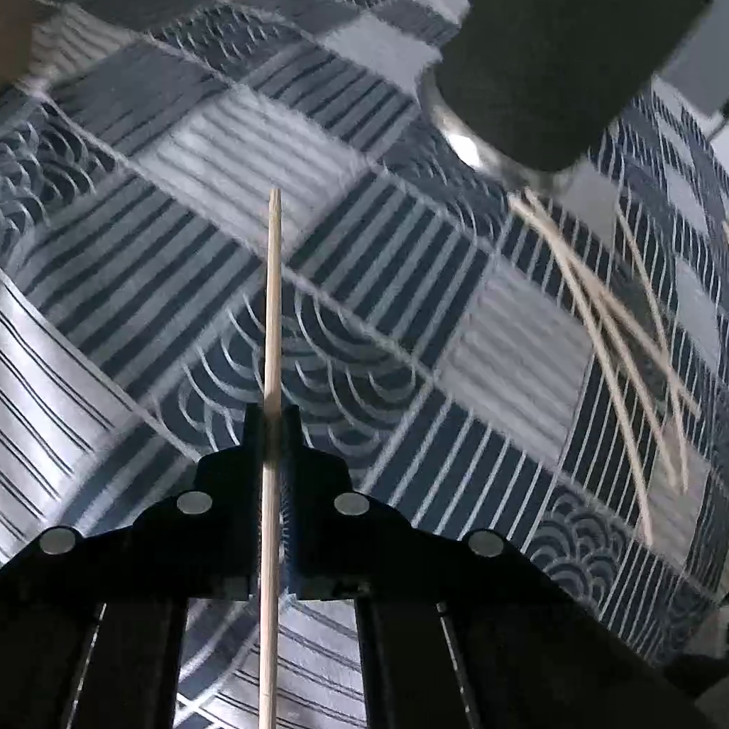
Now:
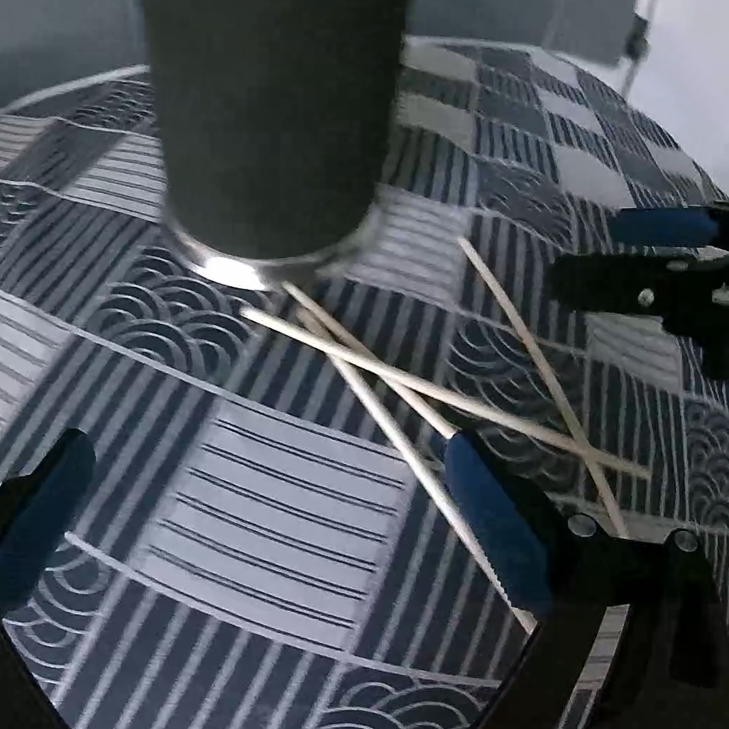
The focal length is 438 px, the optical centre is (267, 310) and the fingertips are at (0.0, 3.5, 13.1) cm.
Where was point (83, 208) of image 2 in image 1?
[346, 61]
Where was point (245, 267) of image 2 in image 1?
[496, 160]
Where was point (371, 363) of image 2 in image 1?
[582, 265]
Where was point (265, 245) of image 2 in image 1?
[522, 153]
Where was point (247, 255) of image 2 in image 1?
[504, 150]
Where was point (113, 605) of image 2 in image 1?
[419, 412]
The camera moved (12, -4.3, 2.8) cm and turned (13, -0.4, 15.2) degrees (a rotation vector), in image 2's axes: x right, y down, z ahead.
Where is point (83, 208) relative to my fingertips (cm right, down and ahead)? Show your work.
Same point in image 1: (346, 61)
Lens distortion: too large to triangulate
Depth by eye ≈ 22.9 cm
Right of the camera ≈ -10.5 cm
Down from the camera ≈ -5.8 cm
Offset = (right, down, depth) - fingertips = (-10.5, -5.8, 22.9) - (0.0, 3.5, 13.1) = (-10.5, -9.3, 9.8) cm
Between the fingers? no
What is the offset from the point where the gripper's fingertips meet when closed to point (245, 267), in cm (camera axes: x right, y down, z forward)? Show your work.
Same point in image 1: (496, 160)
Lens distortion: too large to triangulate
Depth by eye ≈ 19.3 cm
Right of the camera = (x - centre x) · depth / focal length = (245 - 267) · 19.3 / 438 = -1.0 cm
Down from the camera = (y - centre y) · depth / focal length = (267 - 310) · 19.3 / 438 = -1.9 cm
Offset = (right, down, depth) - fingertips = (-1.0, -1.9, 19.3) - (0.0, 3.5, 13.1) = (-1.0, -5.4, 6.2) cm
Between the fingers? no
